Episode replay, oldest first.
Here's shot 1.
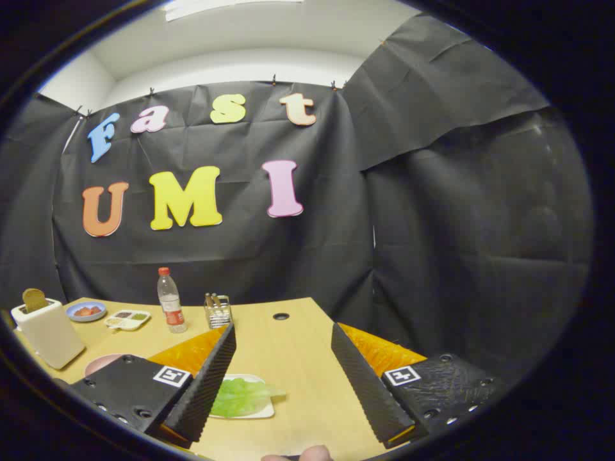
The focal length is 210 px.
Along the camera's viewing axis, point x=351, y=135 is 104.1 cm out.
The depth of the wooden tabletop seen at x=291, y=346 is 42.0 cm.
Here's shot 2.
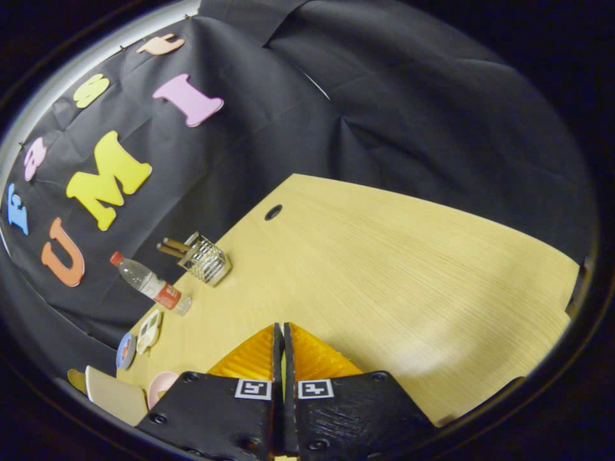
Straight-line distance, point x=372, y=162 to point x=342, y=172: 14.6 cm.
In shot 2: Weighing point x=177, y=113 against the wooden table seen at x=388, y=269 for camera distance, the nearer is the wooden table seen at x=388, y=269.
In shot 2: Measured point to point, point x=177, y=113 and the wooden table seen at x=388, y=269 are 87.4 cm apart.
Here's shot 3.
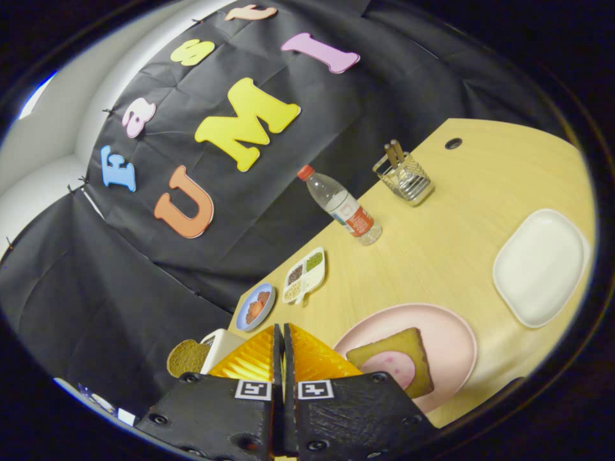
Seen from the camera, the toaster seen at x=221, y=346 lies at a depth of 24.3 cm.
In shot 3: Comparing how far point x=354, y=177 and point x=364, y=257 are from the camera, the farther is point x=354, y=177.
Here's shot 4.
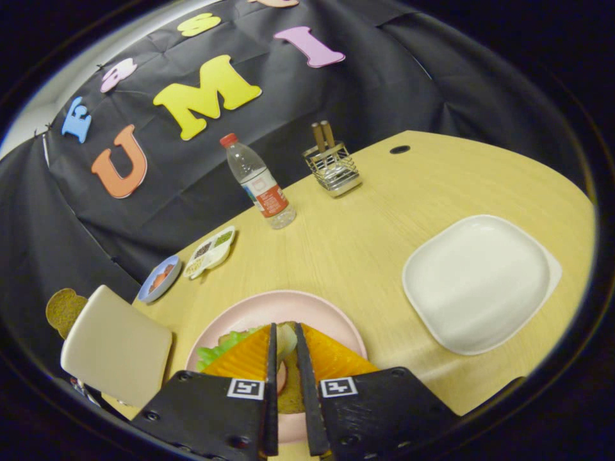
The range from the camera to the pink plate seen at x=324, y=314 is 17.8 cm.
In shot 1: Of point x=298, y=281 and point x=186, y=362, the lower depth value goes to point x=186, y=362.
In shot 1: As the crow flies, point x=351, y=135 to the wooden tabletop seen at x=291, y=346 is 116.0 cm.
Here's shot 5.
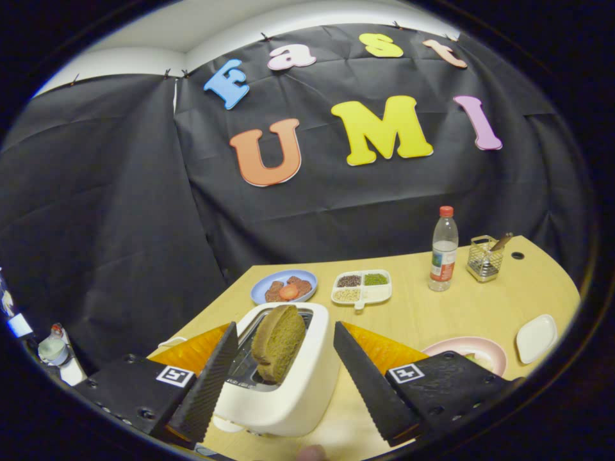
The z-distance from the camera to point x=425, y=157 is 68.0 cm.
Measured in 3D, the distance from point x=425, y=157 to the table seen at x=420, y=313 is 66.0 cm.
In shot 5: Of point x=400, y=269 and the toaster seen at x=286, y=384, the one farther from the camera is point x=400, y=269.
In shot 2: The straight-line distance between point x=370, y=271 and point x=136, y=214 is 82.0 cm.
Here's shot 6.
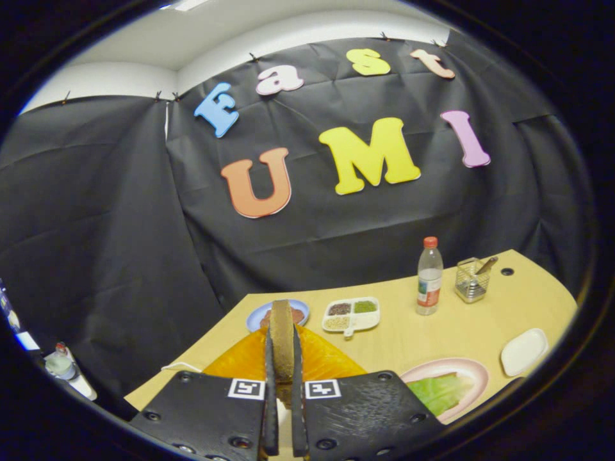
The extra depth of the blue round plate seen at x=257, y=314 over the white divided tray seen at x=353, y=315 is 9.7 cm.
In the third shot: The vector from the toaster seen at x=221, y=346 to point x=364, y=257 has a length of 35.0 cm.
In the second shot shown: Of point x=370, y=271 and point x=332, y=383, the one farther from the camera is point x=370, y=271.
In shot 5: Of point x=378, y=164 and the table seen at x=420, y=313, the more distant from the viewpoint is point x=378, y=164.
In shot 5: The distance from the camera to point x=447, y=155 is 64.6 cm.
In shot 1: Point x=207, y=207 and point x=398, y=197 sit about 84.9 cm from each other.
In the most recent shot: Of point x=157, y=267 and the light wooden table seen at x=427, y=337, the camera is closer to the light wooden table seen at x=427, y=337.
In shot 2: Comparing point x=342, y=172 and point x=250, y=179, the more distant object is point x=342, y=172.
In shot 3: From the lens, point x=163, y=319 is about 71.1 cm away.
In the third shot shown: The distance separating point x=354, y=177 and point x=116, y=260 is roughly 120.8 cm.
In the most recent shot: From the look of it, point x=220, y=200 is 88.5 cm from the camera.
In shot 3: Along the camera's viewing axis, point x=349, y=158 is 71.6 cm out.
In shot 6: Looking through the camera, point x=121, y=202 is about 57.2 cm away.
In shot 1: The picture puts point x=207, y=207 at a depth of 86.6 cm.
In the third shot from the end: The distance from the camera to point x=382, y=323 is 15.7 cm.
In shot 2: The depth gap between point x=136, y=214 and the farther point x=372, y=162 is 23.2 cm.
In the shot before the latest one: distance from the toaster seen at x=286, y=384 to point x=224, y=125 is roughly 106.2 cm
